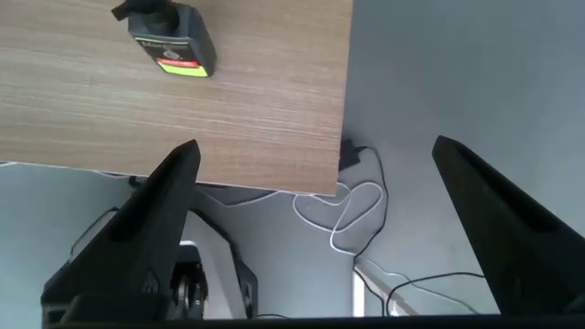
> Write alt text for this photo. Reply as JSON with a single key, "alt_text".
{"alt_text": "Overhead wrist-camera view of a wooden tabletop beside a grey floor with loose cables, with black gripper fingers in the foreground"}
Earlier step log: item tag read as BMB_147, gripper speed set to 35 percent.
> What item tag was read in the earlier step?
The item tag read was BMB_147.
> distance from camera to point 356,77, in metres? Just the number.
1.205
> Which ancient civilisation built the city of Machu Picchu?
The Inca
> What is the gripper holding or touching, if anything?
Nothing
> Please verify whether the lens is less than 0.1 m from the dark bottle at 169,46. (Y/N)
N
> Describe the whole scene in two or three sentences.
A wood-grain tabletop with a dark bottle on it is seen from above, with a grey floor beyond its edges. Black and white cables run across the floor and along the table's edge. Two black gripper fingers reach in from the lower part of the view.
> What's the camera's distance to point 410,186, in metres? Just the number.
1.186
